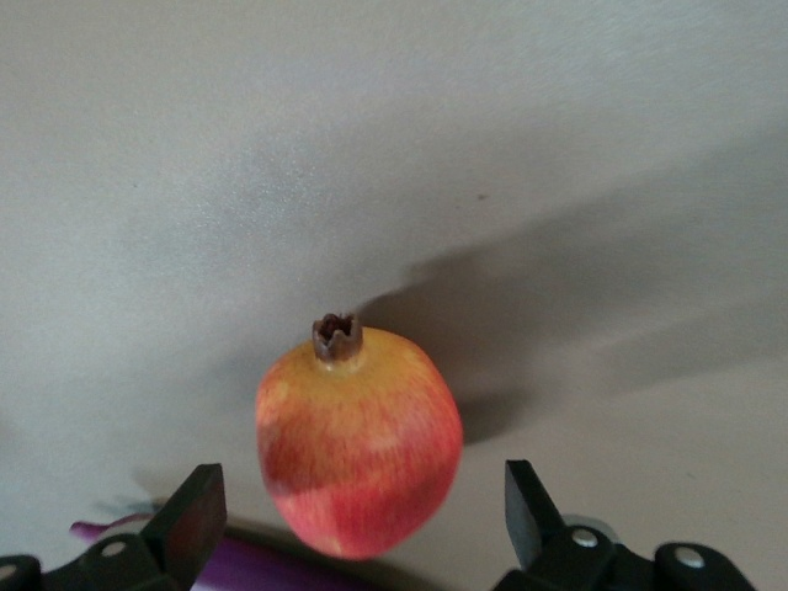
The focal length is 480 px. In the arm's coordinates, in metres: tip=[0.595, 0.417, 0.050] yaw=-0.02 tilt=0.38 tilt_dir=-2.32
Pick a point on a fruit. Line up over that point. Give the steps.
Fruit: at (356, 436)
Spot straight below the gripper: (365, 470)
Offset right in the image ≈ 0.002 m
Offset up in the image ≈ 0.026 m
Image right, in the arm's axes = (cos(yaw), sin(yaw)) = (cos(-0.02), sin(-0.02)) = (1.000, -0.020)
Image up, in the arm's axes = (-sin(yaw), cos(yaw)) = (0.020, 1.000)
Move = offset right · image right + offset up · image up = 0.002 · (1.000, -0.020) + 0.026 · (0.020, 1.000) = (0.003, 0.026) m
Target = tip + move = (0.595, 0.417) + (0.003, 0.026) = (0.598, 0.443) m
Length of the move = √(0.003² + 0.026²) = 0.026 m
Lined up before the move (within 0.02 m)? 0.026 ≥ 0.02, so no
